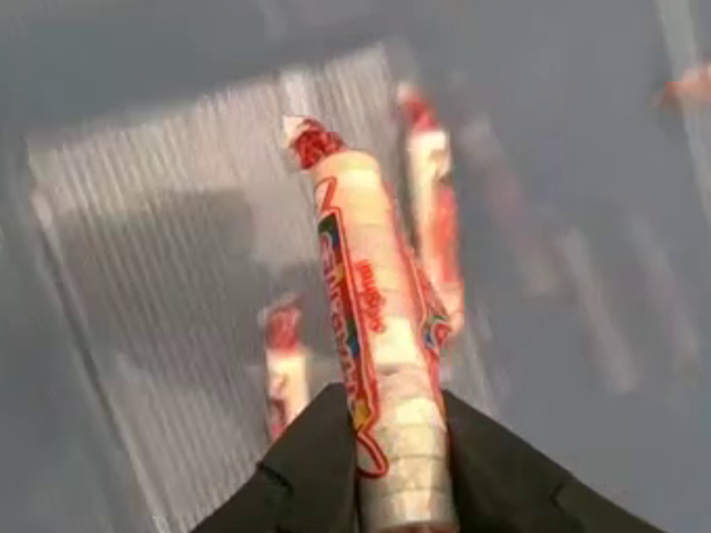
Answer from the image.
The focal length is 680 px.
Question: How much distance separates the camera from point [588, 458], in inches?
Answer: Depth: 9.6 inches.

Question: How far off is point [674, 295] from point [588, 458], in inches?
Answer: approx 2.6 inches

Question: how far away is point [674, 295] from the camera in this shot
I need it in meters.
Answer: I'd say 0.249 meters.

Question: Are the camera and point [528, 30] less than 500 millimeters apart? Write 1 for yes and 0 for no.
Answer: 1

